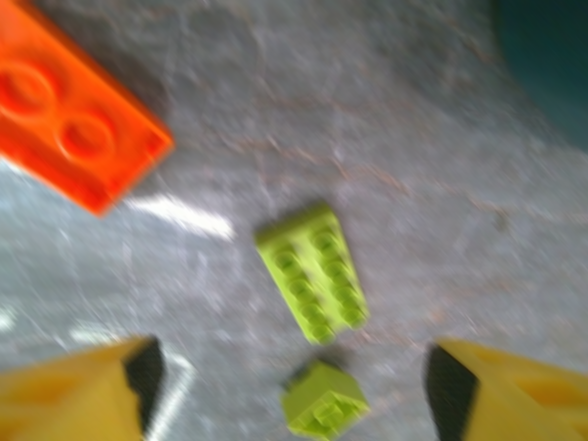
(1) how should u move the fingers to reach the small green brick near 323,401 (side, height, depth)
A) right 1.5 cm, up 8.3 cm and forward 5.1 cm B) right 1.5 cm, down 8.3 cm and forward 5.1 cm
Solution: B) right 1.5 cm, down 8.3 cm and forward 5.1 cm
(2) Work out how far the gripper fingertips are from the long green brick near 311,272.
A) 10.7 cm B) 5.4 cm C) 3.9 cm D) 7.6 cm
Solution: B) 5.4 cm
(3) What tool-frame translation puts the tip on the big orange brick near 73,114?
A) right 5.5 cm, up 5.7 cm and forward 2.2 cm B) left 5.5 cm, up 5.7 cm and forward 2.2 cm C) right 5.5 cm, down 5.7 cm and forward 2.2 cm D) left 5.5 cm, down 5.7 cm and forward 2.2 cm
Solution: B) left 5.5 cm, up 5.7 cm and forward 2.2 cm
